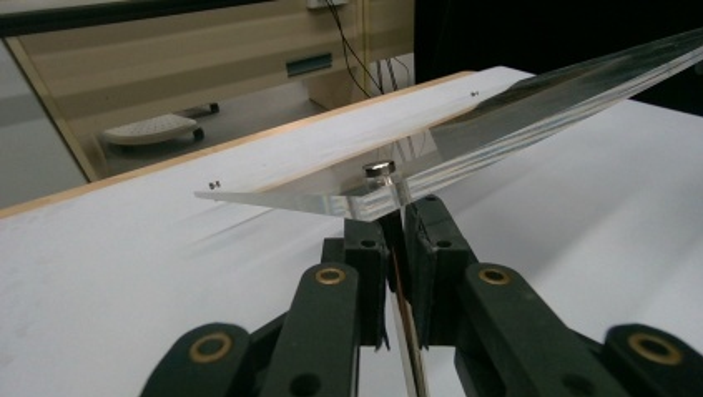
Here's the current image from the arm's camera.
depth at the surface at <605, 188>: 32.0cm
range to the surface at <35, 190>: 107.3cm
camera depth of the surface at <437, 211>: 9.4cm
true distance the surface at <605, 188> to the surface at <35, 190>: 139.9cm
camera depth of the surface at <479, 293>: 6.6cm
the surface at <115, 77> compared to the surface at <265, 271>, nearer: the surface at <265, 271>
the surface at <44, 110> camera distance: 102.7cm
